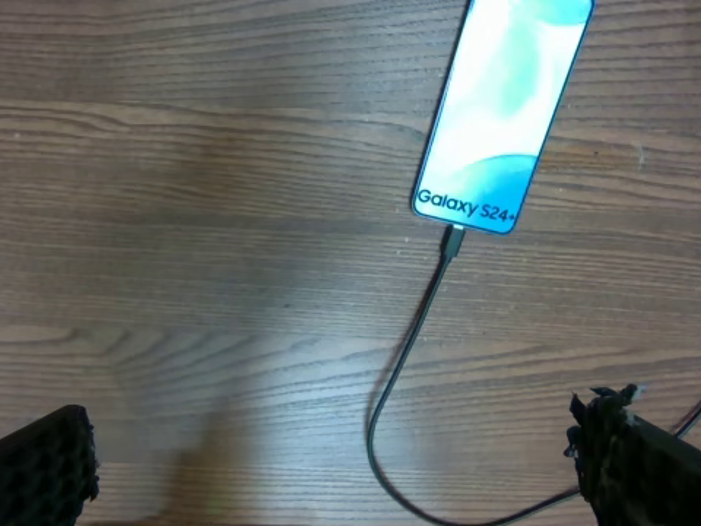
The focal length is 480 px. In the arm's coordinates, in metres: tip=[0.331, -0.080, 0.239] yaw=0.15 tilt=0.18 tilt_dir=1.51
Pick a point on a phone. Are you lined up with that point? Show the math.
Phone: at (520, 37)
Going straight down, the gripper lands at: (307, 215)
Gap right in the image ≈ 0.133 m
Gap up in the image ≈ 0.115 m
Image right, in the arm's axes = (cos(yaw), sin(yaw)) = (cos(0.15), sin(0.15)) = (0.989, 0.149)
Image up, in the arm's axes = (-sin(yaw), cos(yaw)) = (-0.149, 0.989)
Move = gap right * image right + gap up * image up = 0.133 * (0.989, 0.149) + 0.115 * (-0.149, 0.989) = (0.114, 0.134) m
Goal = tip + move = (0.331, -0.080) + (0.114, 0.134) = (0.445, 0.054) m
Distance to move = sqrt(0.114^2 + 0.134^2) = 0.176 m
Lined up (within 0.02 m)? 0.176 >= 0.02, so no
